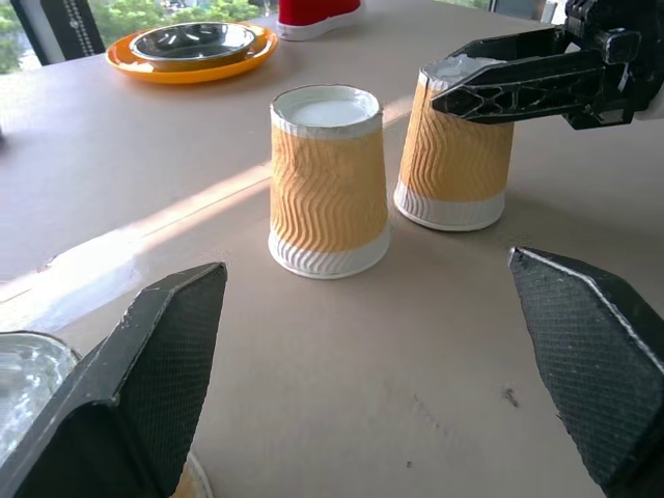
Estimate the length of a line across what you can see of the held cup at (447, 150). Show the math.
Actual span ~ 6.6 cm
Endpoints: (405, 142), (509, 162)
Span in the image = sqrt((509 - 405)**2 + (162 - 142)**2) = 106 px
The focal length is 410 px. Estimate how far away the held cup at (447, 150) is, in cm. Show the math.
Depth = focal length * actual span / span in the image = 410 * 6.6 / 106 = 25.5 cm
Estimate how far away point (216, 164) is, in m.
0.340
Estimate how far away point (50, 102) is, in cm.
45.6
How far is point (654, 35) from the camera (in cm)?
17.9
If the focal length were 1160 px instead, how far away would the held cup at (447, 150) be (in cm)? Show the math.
Depth = focal length * actual span / span in the image = 1160 * 6.6 / 106 = 72.2 cm
